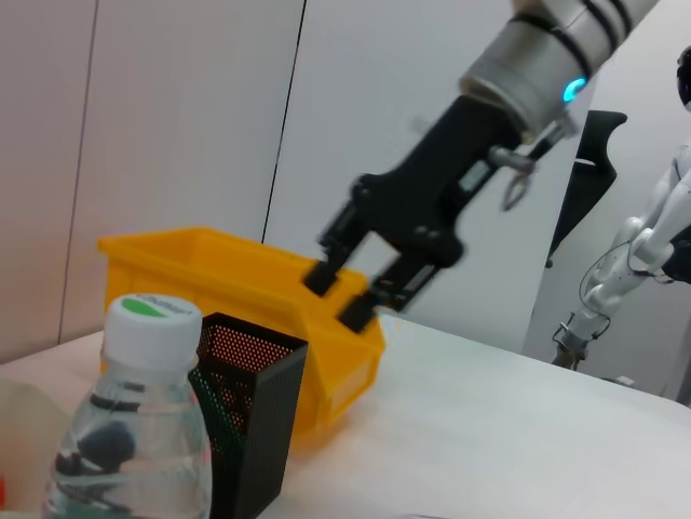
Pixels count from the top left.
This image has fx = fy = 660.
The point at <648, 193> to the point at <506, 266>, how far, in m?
around 1.754 meters
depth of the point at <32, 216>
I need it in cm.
around 54.6 centimeters
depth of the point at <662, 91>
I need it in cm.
around 230.4 centimeters
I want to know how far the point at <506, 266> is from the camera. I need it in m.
around 0.887 meters
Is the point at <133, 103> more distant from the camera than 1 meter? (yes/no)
no
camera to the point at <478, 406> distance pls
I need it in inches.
around 26.1 inches
